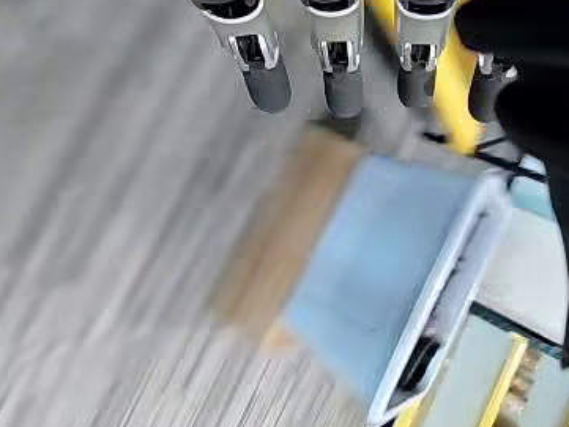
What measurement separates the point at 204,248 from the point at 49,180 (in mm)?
264

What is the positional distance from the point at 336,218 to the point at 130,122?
331 millimetres

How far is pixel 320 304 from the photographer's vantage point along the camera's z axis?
0.770 meters

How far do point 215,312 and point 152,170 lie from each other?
1.001ft

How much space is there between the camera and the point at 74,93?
1.937 feet

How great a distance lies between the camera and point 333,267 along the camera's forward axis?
775mm

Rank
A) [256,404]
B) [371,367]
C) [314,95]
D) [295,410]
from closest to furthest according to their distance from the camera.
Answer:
[371,367]
[314,95]
[256,404]
[295,410]

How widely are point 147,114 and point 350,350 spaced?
425 mm

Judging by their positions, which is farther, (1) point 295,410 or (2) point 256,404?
(1) point 295,410

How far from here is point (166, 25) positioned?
626 millimetres

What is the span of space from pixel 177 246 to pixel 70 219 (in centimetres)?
16.9

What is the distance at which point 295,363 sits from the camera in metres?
1.165

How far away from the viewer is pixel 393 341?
685 mm

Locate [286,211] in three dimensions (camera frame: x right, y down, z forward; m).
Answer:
(0.004, -0.003, 0.845)

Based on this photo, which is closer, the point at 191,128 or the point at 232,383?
the point at 191,128

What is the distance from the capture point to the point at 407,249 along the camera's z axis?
2.371 ft

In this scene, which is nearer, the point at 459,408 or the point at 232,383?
the point at 232,383

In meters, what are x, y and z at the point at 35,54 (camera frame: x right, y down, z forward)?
(-0.244, -0.160, 0.548)

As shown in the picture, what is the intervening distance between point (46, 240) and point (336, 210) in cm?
39.5

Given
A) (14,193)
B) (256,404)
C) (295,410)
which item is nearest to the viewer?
(14,193)

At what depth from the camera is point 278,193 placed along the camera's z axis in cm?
86.6

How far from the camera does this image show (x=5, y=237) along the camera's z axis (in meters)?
0.609

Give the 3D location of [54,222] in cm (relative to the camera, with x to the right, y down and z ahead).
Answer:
(-26.4, 1.1, 63.9)
